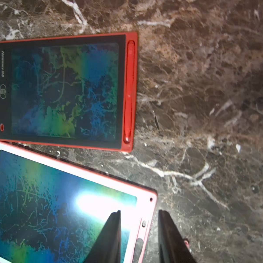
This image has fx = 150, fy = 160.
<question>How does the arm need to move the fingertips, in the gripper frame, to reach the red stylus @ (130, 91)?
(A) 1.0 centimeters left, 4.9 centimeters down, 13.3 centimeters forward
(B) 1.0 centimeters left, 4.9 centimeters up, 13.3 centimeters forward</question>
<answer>B</answer>
